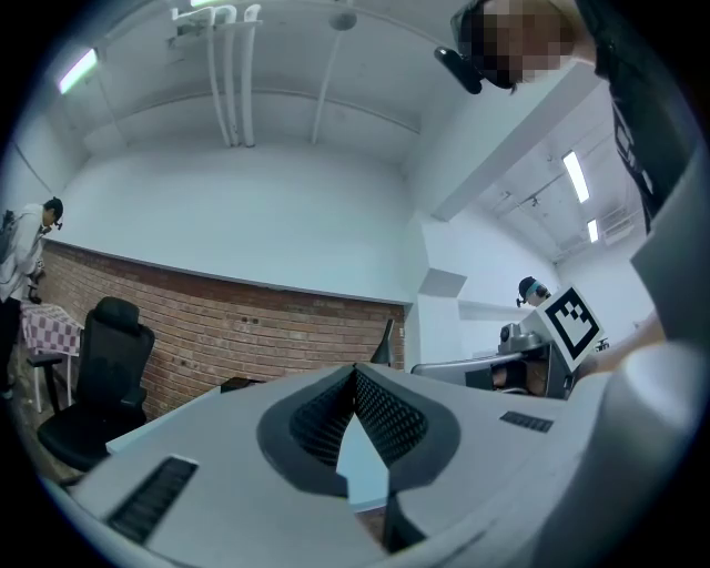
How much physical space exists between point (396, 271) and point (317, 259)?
1.887ft

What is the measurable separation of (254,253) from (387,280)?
0.89 meters

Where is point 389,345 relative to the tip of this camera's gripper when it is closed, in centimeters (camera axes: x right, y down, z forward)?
(17.5, 29.5, 74.6)

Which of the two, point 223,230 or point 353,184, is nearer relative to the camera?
point 223,230

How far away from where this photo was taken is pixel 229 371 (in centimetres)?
77.6

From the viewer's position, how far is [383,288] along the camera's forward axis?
3.703 ft

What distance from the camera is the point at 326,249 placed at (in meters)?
1.09

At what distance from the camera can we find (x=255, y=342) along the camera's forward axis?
2.912ft

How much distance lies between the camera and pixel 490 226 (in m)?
2.12

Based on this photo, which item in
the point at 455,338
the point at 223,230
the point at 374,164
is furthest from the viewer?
the point at 374,164

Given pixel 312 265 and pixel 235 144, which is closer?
pixel 312 265

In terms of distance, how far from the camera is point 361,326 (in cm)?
112.9

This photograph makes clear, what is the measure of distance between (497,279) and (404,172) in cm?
171.4

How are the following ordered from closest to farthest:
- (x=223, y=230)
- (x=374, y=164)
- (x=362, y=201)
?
(x=223, y=230)
(x=362, y=201)
(x=374, y=164)

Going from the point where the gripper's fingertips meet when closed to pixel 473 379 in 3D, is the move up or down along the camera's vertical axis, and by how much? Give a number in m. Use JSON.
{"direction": "down", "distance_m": 0.024}

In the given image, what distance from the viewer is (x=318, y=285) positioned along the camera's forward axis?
996 millimetres

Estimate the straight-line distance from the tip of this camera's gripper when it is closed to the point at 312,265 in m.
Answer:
0.97

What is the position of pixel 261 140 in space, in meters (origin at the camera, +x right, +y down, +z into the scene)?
(-0.974, -1.451, 1.277)

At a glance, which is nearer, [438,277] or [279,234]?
[279,234]

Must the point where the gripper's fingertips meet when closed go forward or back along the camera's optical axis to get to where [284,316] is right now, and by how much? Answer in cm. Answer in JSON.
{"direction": "forward", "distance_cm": 88.4}

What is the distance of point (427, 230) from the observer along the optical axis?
117.7 centimetres

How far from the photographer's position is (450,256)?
1.16 m

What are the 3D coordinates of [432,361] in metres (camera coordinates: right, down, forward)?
(0.503, 0.531, 0.988)

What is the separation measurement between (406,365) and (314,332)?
2.277 ft

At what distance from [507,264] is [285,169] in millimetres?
2981

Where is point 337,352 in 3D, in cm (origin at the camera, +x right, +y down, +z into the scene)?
(-11.7, 45.9, 102.3)

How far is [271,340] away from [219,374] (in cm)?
39.3
